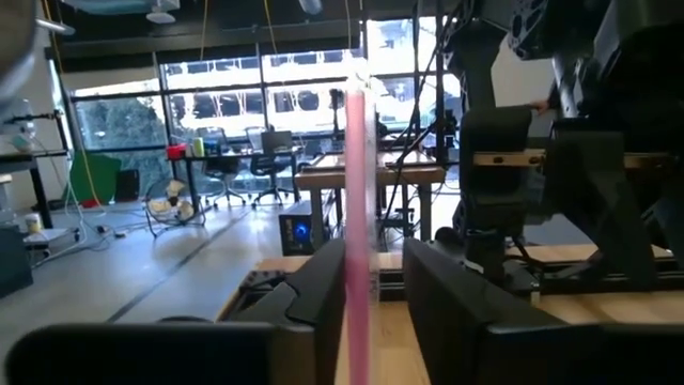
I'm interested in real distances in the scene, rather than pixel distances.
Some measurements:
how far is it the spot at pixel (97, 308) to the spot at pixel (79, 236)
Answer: 1.69 metres
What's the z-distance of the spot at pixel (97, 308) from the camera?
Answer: 2.37 metres
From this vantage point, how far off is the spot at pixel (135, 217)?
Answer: 4.23 metres
